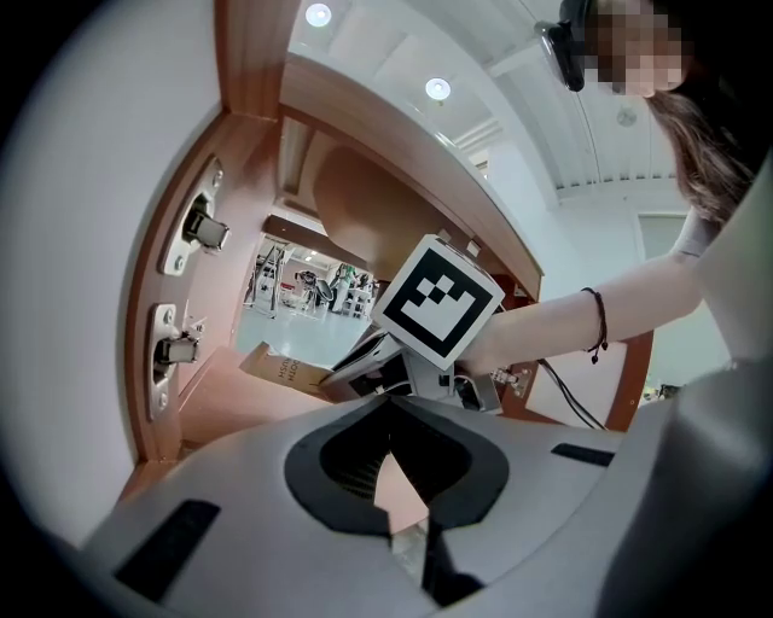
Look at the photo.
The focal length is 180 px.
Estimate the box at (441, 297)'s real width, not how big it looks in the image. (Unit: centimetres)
Approximately 6.2 cm.
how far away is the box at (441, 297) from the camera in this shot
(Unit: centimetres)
Depth: 11.1 cm.
